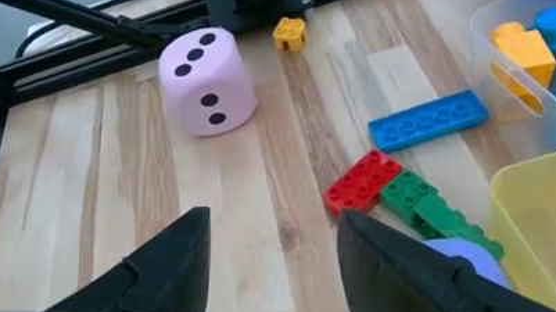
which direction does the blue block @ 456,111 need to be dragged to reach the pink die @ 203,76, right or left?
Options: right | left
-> left
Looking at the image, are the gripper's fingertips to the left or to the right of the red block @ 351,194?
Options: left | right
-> left
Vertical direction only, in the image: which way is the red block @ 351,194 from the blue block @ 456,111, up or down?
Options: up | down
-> down
